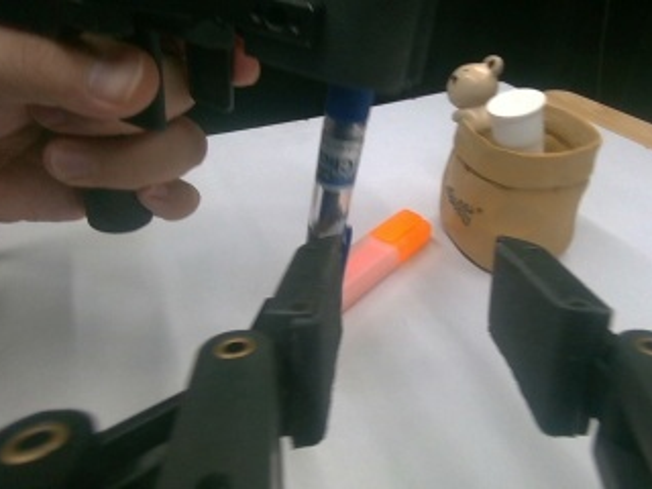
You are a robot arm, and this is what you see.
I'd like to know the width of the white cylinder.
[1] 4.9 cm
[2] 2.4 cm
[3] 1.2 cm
2
